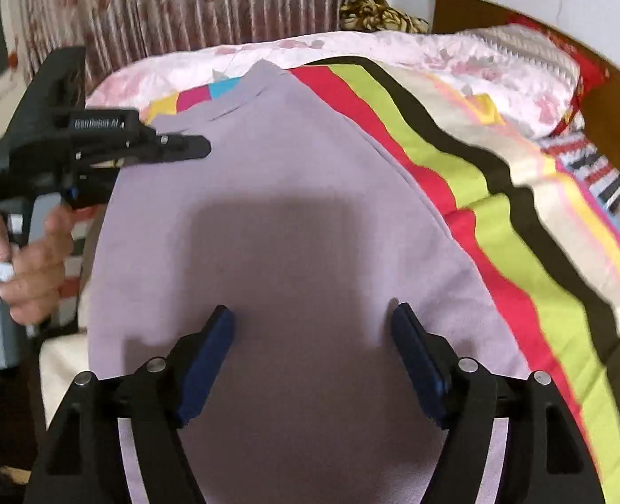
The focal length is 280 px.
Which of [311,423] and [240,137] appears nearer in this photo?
[311,423]

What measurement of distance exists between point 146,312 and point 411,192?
0.505 ft

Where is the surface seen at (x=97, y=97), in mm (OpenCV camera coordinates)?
(-494, -349, 419)

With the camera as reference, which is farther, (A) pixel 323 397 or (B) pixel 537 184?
(B) pixel 537 184

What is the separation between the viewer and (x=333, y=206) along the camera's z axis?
14.4 cm

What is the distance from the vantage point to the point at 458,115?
0.24m

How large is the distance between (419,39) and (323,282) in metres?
1.33

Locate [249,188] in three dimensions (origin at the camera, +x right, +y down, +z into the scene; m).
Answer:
(-0.036, -0.037, 0.157)

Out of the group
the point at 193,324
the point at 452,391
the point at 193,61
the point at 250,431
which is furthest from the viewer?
the point at 193,61

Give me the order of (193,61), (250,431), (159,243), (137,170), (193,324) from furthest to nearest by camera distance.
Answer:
(193,61), (137,170), (159,243), (193,324), (250,431)

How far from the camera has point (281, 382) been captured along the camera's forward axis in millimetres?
104

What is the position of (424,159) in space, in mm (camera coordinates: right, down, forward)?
(83, -66, 180)

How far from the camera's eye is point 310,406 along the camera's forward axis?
0.323ft

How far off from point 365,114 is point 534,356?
217 millimetres

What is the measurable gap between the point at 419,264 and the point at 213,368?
0.324ft

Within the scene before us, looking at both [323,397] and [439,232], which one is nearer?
[323,397]

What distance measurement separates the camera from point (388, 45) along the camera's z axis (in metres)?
0.81

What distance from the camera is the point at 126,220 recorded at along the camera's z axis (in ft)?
0.48

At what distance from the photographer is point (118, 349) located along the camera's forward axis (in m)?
0.11

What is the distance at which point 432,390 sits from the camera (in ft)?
0.22

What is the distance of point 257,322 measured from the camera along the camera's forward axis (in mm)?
118

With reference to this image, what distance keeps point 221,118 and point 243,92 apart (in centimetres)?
4.2

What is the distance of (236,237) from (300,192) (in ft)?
0.14
